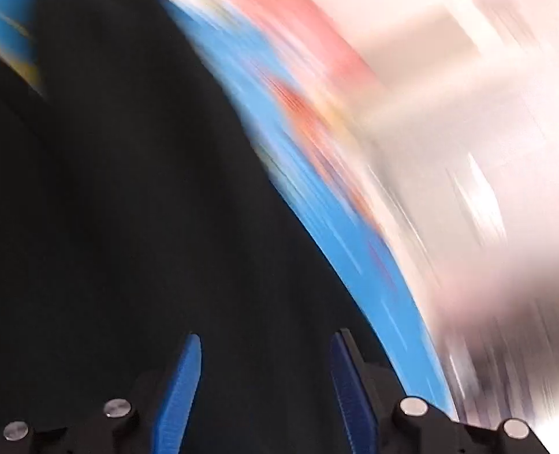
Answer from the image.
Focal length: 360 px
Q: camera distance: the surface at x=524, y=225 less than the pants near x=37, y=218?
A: no
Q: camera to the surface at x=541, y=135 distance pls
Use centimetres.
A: about 72.6 cm
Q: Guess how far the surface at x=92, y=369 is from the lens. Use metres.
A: about 0.133 m
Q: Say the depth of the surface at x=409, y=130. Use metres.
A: about 0.862 m
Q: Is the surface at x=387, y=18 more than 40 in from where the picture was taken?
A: no
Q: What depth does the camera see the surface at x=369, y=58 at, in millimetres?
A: about 773 mm
